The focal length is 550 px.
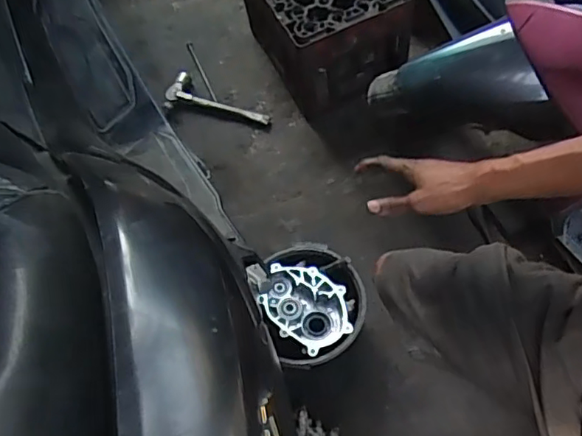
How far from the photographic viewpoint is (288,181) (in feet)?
4.447

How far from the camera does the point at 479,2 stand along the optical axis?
4.434 feet

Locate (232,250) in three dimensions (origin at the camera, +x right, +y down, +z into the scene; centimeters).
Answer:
(-7.1, 4.1, 68.3)

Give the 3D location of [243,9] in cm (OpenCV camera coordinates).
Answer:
(-13.8, -61.8, 165.3)

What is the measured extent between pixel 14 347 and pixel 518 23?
2.245 feet

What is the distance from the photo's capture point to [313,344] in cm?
101.7

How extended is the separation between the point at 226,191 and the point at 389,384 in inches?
23.84

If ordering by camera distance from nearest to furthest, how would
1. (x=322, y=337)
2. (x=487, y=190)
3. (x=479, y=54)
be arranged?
(x=487, y=190) → (x=479, y=54) → (x=322, y=337)

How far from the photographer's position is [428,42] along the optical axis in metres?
1.435

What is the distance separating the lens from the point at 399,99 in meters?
1.026

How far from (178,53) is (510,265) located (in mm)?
1246

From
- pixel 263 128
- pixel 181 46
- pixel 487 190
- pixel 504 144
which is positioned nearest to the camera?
pixel 487 190

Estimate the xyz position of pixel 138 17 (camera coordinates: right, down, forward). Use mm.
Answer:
(-466, -615, 1716)

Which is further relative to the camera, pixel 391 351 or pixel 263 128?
pixel 263 128

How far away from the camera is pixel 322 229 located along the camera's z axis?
1.280 metres

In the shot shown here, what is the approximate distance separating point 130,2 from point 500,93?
4.215ft

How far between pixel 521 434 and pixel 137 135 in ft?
3.041

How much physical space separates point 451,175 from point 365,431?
0.662 m

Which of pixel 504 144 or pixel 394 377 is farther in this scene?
pixel 504 144

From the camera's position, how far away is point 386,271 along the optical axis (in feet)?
2.581

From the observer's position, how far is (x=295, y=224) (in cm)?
128.2

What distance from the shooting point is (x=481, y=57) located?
2.903ft

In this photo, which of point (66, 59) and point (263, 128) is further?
point (263, 128)
